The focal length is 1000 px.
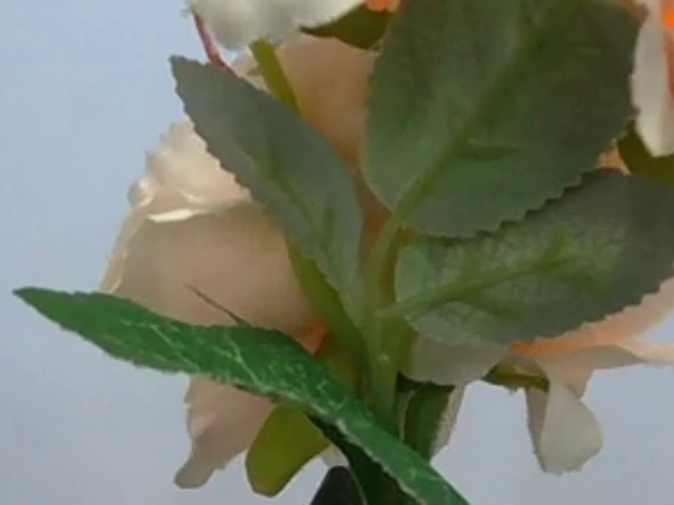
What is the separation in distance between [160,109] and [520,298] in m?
0.681

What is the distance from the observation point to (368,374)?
0.108m

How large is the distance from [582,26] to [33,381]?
81.1 centimetres

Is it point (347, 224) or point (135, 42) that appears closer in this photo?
point (347, 224)

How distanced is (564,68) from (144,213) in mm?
51

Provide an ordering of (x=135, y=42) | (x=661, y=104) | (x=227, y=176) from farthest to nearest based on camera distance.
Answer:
1. (x=135, y=42)
2. (x=227, y=176)
3. (x=661, y=104)

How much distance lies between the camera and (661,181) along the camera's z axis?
0.314 feet

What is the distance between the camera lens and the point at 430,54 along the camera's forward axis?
9.2cm

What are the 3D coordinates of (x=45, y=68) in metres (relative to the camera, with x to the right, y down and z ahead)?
(-0.217, -0.136, 0.780)

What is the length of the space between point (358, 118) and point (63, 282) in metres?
0.745

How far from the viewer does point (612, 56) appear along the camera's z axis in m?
0.087

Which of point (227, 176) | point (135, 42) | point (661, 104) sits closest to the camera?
point (661, 104)

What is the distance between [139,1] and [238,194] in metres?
0.667

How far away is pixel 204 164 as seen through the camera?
11.6 cm

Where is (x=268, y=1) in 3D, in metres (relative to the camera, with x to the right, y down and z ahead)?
(-0.006, -0.021, 0.090)

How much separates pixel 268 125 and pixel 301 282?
1.8 cm

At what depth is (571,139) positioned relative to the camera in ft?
0.299

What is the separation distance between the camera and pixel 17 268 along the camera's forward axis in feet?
2.699

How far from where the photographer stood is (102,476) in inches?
32.90

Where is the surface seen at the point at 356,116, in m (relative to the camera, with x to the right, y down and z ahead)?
(0.002, -0.013, 0.101)

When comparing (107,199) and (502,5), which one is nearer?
(502,5)

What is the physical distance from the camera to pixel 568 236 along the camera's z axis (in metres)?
0.097
